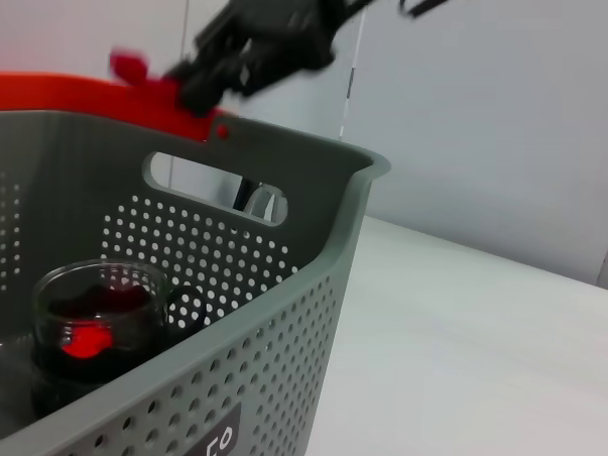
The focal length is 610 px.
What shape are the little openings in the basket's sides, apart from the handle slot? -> They are small and round.
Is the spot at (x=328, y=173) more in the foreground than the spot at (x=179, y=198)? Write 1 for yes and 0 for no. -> 1
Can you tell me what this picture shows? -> A grey plastic basket with a clear glass cup inside stands on a white surface, with a blurry dark gripper with pinkish spots and something bright red at its rim.
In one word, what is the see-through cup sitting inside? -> Basket
